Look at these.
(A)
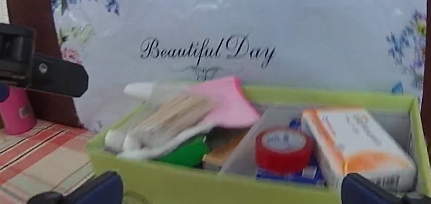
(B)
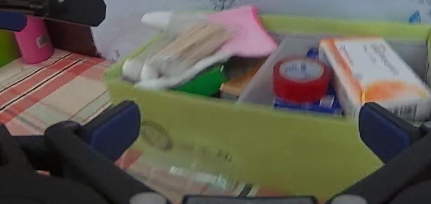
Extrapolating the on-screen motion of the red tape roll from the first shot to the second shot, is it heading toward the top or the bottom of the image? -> the top
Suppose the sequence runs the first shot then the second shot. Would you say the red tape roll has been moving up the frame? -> yes
